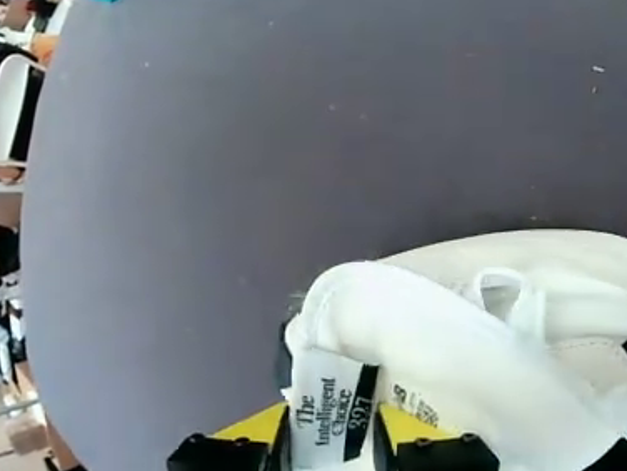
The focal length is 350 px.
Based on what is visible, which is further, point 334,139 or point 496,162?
point 334,139

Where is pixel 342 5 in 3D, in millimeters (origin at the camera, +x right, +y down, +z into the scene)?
(14, -128, 166)

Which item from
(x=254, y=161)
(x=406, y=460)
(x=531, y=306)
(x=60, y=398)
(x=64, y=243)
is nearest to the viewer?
(x=406, y=460)

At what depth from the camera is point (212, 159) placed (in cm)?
20.7

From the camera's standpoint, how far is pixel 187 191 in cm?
21.8

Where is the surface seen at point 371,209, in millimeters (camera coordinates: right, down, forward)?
(26, -12, 159)

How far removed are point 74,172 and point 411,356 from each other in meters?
0.380

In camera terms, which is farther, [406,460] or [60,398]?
[60,398]

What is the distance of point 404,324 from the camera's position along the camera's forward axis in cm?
10.0

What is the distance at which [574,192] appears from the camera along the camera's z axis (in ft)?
0.376

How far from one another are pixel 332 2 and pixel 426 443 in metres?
0.209

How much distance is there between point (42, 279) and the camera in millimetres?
382

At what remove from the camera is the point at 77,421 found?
0.355 meters

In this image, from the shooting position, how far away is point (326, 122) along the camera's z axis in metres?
0.170

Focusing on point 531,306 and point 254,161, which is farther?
point 254,161

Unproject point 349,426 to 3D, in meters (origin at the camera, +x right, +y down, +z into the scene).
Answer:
(0.011, 0.063, 0.104)

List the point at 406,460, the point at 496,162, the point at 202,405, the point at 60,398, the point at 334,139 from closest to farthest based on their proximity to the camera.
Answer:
the point at 406,460
the point at 496,162
the point at 334,139
the point at 202,405
the point at 60,398

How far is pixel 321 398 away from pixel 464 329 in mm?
50

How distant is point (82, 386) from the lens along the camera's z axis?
32.7 centimetres

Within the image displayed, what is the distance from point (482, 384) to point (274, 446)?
6.3cm

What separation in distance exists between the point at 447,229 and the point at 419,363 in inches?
2.57

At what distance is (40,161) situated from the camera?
0.391m

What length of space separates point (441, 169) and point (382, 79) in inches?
2.08
